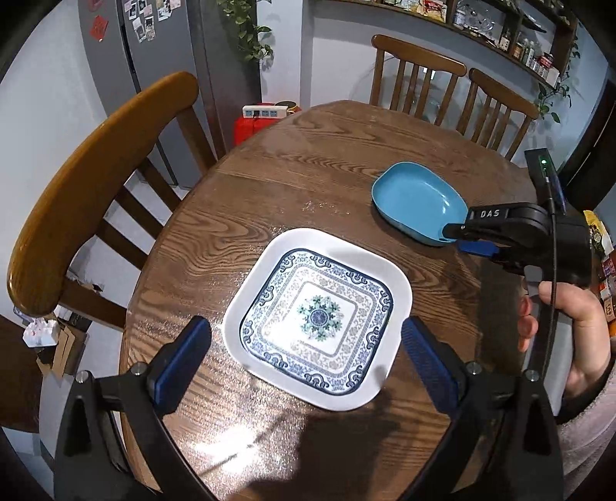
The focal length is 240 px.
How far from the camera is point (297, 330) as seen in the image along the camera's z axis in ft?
0.664

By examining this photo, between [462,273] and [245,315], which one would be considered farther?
[462,273]

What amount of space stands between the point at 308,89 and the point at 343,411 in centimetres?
143.1

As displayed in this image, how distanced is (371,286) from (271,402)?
0.478 feet

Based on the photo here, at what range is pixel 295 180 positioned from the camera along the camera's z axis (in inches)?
12.30

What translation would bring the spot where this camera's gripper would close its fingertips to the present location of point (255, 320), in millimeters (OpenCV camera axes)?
(-49, 28, 76)

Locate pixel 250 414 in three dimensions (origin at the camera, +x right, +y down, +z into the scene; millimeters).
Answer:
(-52, 144, 169)

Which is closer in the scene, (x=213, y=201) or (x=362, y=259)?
(x=362, y=259)

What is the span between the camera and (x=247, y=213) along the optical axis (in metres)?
0.281

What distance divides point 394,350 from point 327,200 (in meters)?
0.193

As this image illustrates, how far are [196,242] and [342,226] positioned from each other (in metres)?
0.175

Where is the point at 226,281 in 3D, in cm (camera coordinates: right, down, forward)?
(-8.6, 3.0, 23.5)

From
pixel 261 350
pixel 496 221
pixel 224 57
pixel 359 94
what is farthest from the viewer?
pixel 359 94

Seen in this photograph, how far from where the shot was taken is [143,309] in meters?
0.211

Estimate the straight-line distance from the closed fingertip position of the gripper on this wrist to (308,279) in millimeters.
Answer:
98

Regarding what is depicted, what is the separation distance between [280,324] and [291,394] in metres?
0.065

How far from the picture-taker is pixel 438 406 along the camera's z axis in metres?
0.068

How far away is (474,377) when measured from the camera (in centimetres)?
6.3

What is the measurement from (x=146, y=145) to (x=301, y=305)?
1.105ft

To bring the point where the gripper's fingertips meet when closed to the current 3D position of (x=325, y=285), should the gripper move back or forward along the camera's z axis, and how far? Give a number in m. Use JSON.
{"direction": "forward", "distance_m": 0.095}

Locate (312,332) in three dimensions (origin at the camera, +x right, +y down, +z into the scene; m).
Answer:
(0.003, 0.072, 0.202)

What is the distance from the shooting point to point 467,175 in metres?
0.350

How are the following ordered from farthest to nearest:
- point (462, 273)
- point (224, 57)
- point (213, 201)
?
point (224, 57)
point (213, 201)
point (462, 273)

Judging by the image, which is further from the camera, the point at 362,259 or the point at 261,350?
the point at 362,259

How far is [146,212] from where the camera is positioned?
32.0cm

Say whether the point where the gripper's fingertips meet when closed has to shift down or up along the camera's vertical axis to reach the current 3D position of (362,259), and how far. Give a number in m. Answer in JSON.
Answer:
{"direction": "up", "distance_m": 0.027}

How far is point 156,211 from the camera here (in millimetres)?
1206
